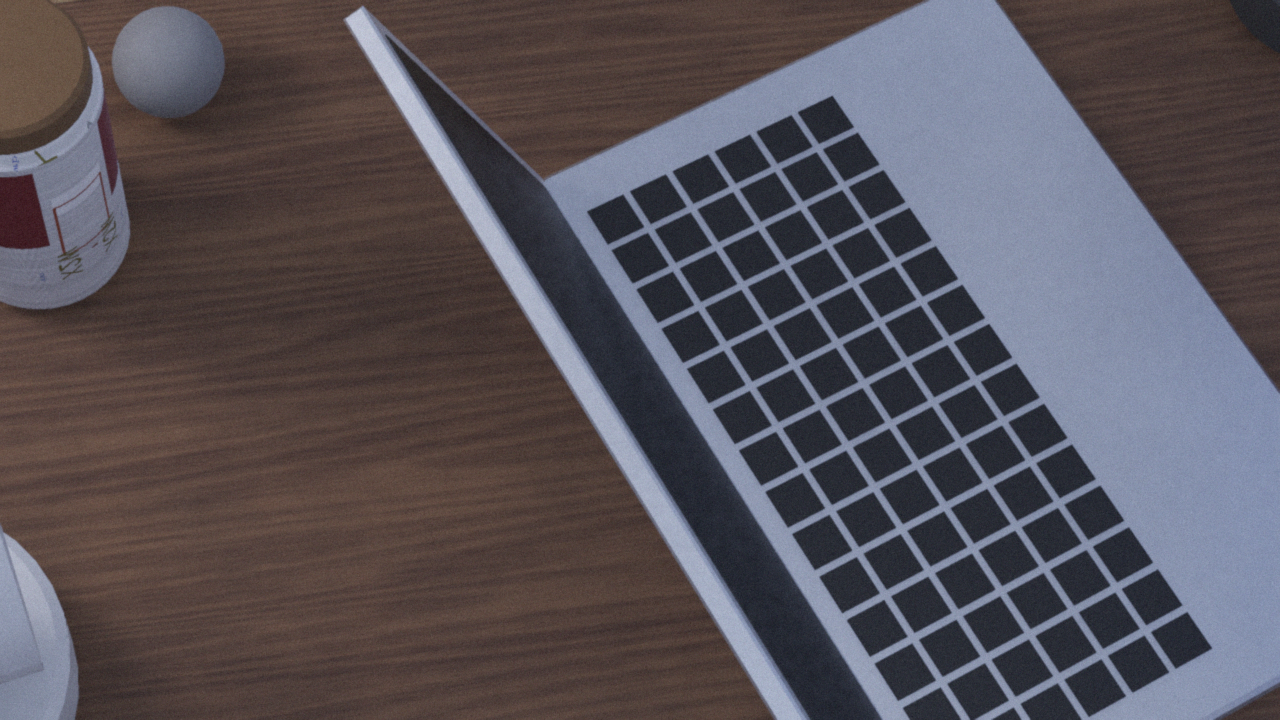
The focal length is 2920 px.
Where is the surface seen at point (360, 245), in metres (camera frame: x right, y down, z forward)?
(-0.107, -0.044, 1.119)

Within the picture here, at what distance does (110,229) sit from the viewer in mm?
1075

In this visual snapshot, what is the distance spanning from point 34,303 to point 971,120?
0.368 meters

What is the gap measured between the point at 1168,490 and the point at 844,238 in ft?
0.511

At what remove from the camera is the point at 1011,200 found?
113.3 centimetres

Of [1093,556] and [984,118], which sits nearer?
[1093,556]

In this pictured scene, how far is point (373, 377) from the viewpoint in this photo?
109.5 centimetres

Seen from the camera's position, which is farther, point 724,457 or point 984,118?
point 984,118

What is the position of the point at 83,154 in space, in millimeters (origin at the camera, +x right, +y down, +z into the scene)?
(-194, -72, 1016)

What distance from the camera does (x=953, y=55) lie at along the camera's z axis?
116.0 centimetres

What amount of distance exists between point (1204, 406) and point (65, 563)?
16.78 inches

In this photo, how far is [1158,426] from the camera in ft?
3.588

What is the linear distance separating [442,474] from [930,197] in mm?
220

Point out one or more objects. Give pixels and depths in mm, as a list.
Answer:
- laptop (903, 380): 1094 mm

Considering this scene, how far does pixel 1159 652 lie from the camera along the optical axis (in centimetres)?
105.3

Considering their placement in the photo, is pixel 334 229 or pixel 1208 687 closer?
pixel 1208 687

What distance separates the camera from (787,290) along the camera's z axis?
43.62 inches

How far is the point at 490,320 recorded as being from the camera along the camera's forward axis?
3.638 ft
